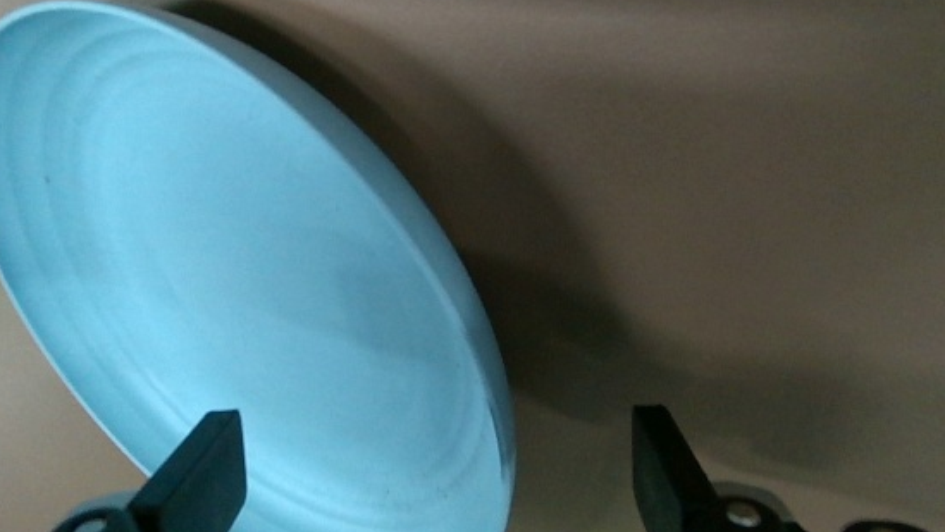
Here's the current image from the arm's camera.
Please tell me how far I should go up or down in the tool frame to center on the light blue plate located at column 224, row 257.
27 millimeters up
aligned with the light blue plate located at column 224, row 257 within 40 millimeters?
No
